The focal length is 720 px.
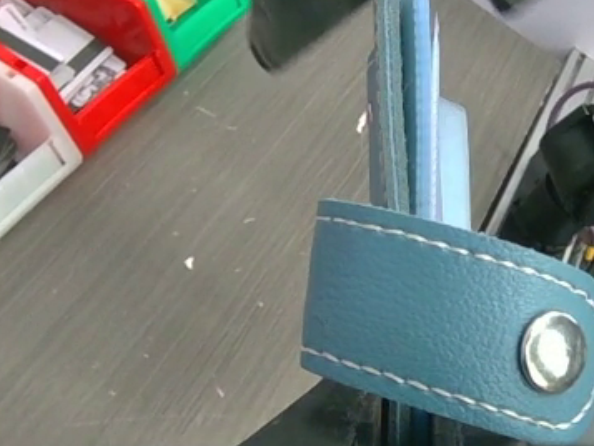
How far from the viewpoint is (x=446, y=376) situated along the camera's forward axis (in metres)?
0.09

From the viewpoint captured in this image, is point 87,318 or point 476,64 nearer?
point 87,318

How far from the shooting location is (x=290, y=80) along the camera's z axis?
2.330 feet

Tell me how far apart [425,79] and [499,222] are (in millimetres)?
604

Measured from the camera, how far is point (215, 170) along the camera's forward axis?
0.63 metres

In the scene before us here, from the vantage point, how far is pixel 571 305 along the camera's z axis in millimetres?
86

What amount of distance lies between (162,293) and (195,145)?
14.4 cm

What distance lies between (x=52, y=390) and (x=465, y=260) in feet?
1.51

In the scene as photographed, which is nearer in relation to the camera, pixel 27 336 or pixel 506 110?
pixel 27 336

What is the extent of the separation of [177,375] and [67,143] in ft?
0.61

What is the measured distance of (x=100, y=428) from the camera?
1.620 ft

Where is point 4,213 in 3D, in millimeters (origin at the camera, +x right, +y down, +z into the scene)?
(-192, -5, 518)

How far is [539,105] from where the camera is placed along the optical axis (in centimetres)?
80.6

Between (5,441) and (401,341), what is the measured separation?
44.8 cm

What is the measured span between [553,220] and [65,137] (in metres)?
0.42

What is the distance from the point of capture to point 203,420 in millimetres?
514

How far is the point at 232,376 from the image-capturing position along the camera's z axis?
53.6 cm

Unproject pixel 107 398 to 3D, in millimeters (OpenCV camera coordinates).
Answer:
(-125, 118, 505)

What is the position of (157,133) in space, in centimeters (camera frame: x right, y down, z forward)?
(-11.3, -7.4, 63.2)

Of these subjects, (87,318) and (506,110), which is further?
(506,110)

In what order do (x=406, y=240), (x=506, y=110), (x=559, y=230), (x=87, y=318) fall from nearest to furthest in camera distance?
(x=406, y=240), (x=87, y=318), (x=559, y=230), (x=506, y=110)

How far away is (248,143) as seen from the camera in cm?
65.4

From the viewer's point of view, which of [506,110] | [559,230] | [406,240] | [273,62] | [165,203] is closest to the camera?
[406,240]
